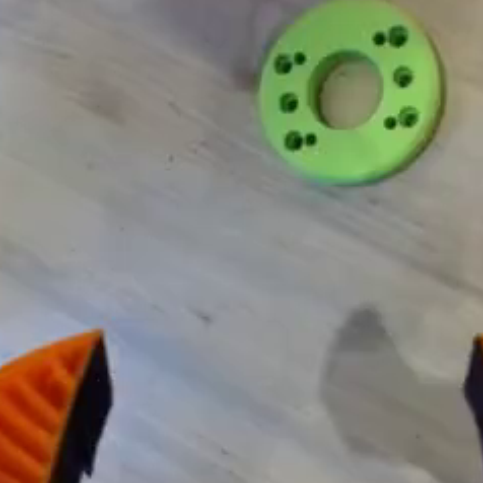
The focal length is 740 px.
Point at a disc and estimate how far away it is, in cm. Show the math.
Position in the image: (350, 92)
Endpoints: (286, 158), (418, 26)
Apparent size = sqrt((418 - 286)**2 + (158 - 26)**2) = 187 px
Actual size ~ 8.7 cm
Distance from the camera = focal length * actual size / apparent size = 740 * 8.7 / 187 = 34.4 cm
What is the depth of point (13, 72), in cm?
44.7
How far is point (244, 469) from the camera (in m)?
0.411
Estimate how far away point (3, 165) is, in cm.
45.3
